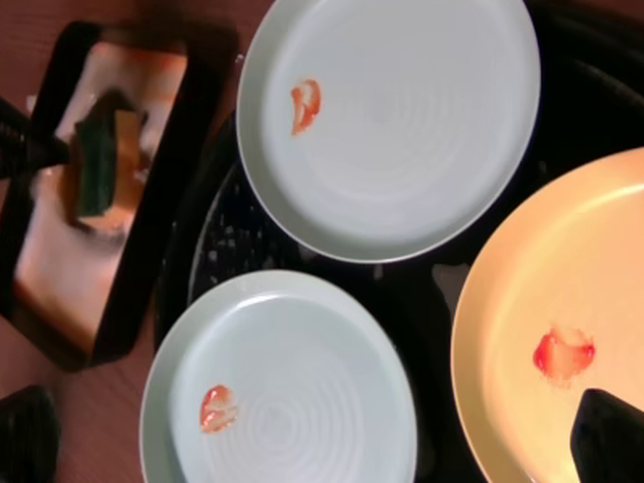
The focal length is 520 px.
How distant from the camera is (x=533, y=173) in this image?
274mm

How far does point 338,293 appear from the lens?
0.303 meters

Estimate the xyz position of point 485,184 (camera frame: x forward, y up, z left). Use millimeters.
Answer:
(276, 30, -86)

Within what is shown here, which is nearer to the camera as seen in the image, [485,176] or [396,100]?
[485,176]

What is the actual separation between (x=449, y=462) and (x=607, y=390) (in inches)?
3.43

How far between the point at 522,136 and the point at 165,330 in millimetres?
275

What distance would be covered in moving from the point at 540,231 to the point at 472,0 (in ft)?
0.422

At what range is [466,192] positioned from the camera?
283 mm

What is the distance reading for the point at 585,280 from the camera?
0.808ft

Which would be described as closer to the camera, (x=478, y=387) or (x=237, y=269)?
(x=478, y=387)

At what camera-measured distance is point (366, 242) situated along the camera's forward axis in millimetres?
312

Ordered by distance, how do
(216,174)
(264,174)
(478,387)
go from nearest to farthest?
(478,387) < (264,174) < (216,174)

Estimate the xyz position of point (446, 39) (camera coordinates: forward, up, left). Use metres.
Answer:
(0.290, 0.112, -0.069)

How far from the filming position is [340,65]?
322 mm

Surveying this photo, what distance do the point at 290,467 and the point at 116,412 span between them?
18.1 centimetres

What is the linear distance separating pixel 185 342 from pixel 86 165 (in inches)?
7.50

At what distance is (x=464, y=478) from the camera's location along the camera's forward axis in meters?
0.268

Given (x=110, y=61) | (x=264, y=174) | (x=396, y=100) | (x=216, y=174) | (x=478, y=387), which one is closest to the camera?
(x=478, y=387)

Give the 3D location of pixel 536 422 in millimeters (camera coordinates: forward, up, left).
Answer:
(250, -86, -102)

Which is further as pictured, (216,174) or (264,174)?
(216,174)

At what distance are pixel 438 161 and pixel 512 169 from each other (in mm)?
44

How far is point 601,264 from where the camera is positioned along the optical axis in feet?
0.797

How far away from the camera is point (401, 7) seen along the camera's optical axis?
11.85 inches
